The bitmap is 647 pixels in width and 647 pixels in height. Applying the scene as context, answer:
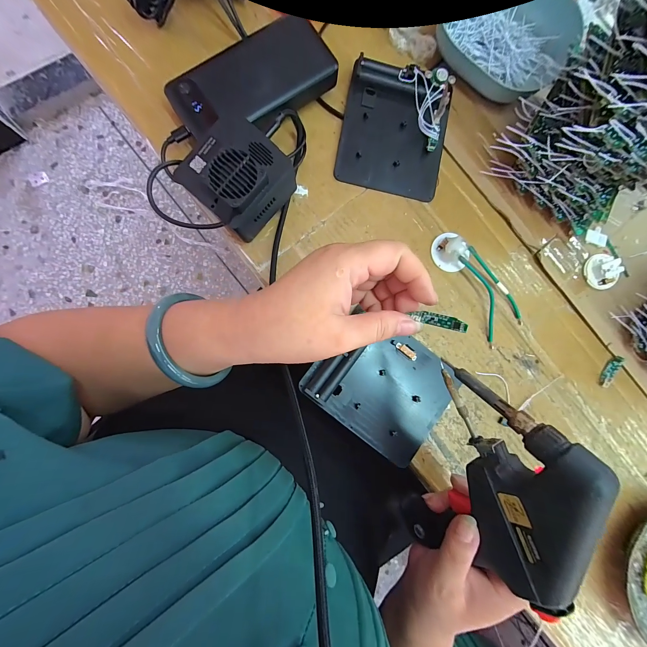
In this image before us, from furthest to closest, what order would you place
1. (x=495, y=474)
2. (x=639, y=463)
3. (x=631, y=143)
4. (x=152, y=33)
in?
(x=639, y=463)
(x=152, y=33)
(x=631, y=143)
(x=495, y=474)

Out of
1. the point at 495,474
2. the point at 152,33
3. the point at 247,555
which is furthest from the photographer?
the point at 152,33

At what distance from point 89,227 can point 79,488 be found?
1.164 metres

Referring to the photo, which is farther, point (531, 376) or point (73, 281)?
point (73, 281)

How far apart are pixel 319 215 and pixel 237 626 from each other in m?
0.304

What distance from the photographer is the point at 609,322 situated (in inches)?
12.49

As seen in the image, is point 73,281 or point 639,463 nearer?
point 639,463

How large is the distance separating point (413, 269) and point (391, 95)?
9.35 inches

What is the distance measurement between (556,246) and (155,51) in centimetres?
47.3

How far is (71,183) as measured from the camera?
0.948 meters

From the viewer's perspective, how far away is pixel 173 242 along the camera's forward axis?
0.999 meters

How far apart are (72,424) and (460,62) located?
471 millimetres

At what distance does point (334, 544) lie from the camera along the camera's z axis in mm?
214

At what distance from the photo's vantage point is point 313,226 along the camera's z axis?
0.290 m

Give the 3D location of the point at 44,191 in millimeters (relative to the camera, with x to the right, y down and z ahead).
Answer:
(-920, -438, 931)

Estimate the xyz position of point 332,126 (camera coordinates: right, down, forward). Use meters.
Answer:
(0.009, -0.209, 0.298)

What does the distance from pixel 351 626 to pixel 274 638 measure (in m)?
0.061

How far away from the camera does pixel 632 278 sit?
0.317 meters

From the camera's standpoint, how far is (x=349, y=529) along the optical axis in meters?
0.290

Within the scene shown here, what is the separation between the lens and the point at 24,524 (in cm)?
10.6

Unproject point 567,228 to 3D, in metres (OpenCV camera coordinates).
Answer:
(0.274, -0.107, 0.316)

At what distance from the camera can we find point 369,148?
0.969 ft

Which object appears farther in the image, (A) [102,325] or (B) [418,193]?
(B) [418,193]
